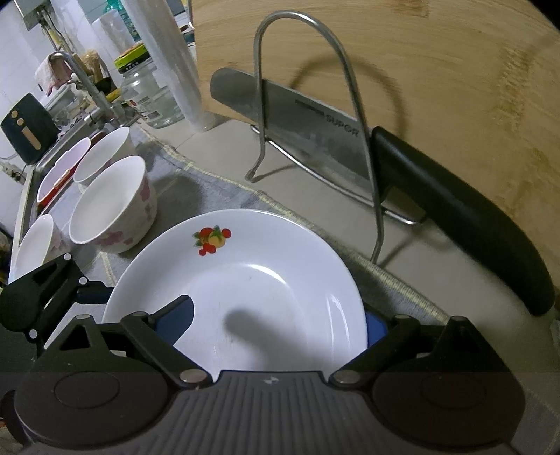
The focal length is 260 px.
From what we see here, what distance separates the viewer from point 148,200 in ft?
0.742

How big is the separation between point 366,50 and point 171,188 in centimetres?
23.8

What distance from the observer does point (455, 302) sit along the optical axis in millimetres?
136

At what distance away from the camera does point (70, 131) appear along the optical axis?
0.760 meters

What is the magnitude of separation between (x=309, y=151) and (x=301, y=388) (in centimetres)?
14.9

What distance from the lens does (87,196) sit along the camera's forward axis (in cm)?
24.4

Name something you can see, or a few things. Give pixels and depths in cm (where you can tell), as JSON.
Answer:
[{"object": "wire rack", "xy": [350, 88]}, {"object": "knife", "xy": [350, 147], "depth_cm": 13.2}]

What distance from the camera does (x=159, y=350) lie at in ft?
0.218

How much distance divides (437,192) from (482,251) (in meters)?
0.035

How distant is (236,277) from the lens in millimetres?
168

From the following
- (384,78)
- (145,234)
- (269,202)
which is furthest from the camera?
(145,234)

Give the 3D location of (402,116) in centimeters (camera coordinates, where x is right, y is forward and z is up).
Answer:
(6.7, 11.1, 6.3)

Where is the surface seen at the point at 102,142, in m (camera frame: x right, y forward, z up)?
(-0.264, 0.326, 0.151)

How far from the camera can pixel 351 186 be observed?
210mm

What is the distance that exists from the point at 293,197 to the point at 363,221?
64 millimetres

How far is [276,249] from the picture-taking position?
15.8cm

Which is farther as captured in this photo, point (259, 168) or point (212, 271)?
point (259, 168)

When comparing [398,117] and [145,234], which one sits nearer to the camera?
[398,117]
